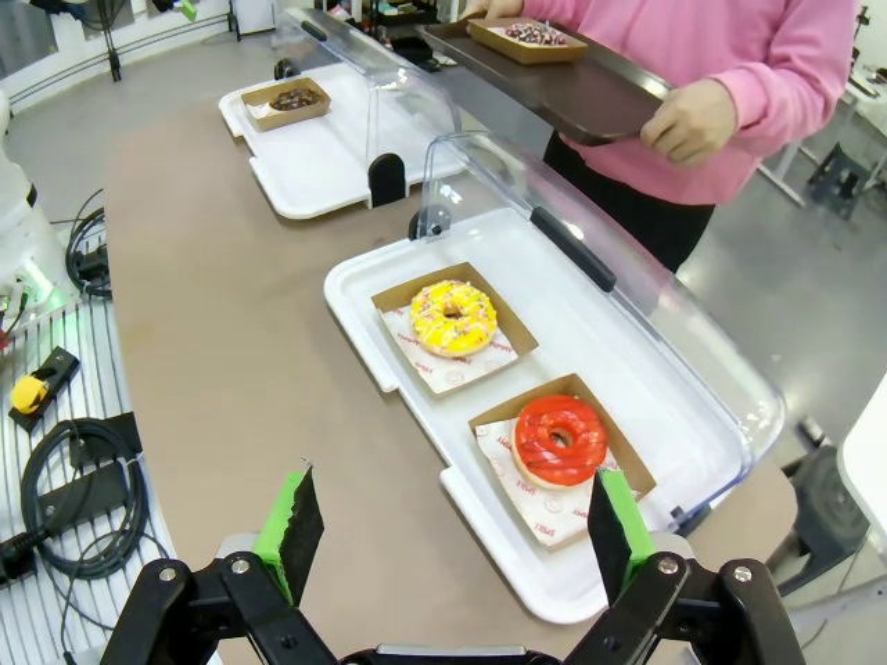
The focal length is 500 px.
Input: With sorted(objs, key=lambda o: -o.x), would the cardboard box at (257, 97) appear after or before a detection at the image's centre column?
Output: after
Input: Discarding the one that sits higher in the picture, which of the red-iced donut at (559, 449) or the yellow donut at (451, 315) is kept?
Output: the red-iced donut
